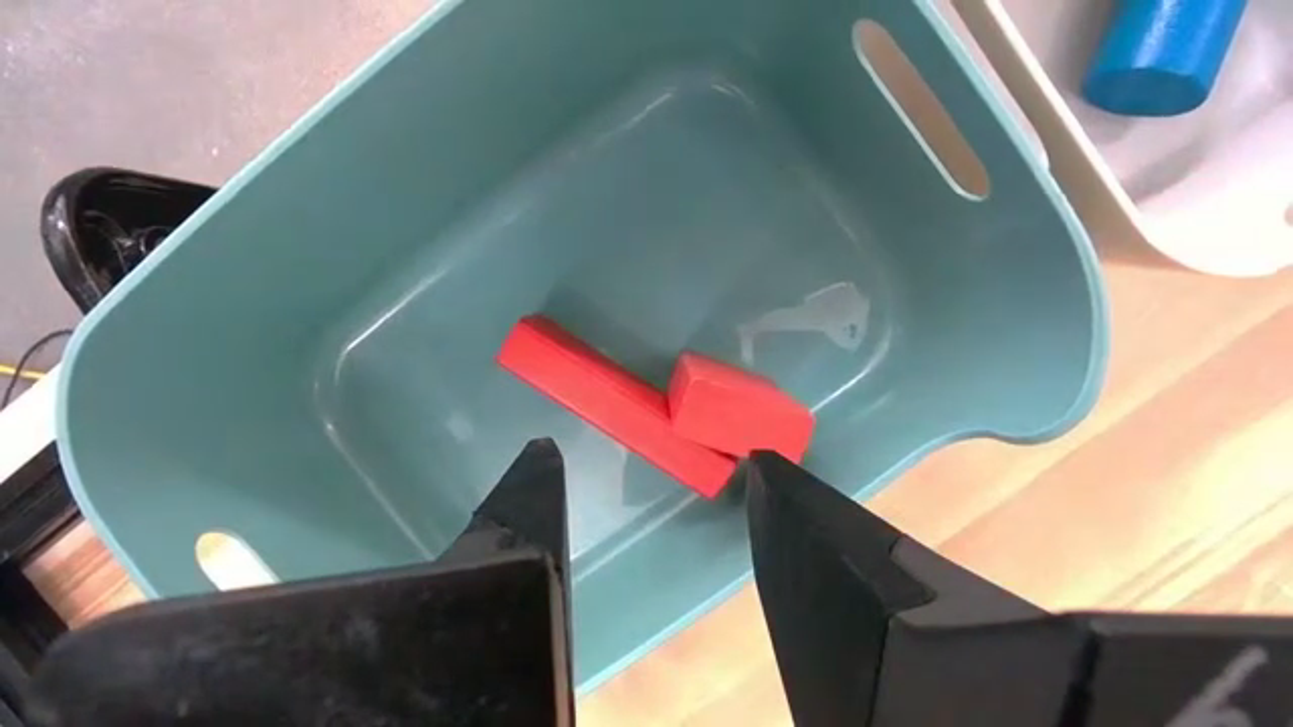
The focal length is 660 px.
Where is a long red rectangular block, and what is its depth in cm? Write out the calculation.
Pixel: (554, 362)
Endpoints: (511, 334), (730, 476)
Span in pixels = √((730 - 511)² + (476 - 334)²) = 261 px
Real span ≈ 7.2 cm
Distance = focal length · real span / span in pixels = 660 · 7.2 / 261 = 18.2 cm
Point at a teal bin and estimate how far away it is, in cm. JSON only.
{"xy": [643, 170], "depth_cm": 20.3}
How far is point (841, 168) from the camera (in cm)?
19.2
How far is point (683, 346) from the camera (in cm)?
20.8
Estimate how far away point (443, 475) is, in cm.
21.6
